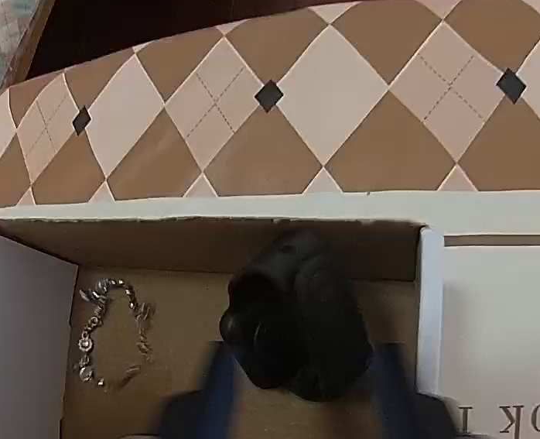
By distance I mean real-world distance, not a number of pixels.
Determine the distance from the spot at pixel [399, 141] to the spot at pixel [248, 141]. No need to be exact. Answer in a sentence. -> I get 0.07 m.
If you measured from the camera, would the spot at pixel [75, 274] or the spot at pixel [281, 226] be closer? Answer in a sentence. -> It's the spot at pixel [281, 226].
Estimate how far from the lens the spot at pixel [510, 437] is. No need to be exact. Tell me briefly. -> 0.16 m.
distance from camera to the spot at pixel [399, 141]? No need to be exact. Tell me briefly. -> 0.21 m from the camera.
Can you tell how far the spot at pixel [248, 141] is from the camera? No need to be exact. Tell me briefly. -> Around 0.23 m.
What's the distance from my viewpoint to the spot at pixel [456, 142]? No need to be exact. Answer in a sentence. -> The camera is 0.20 m from the spot at pixel [456, 142].
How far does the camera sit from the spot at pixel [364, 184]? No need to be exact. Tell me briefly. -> Depth: 0.21 m.
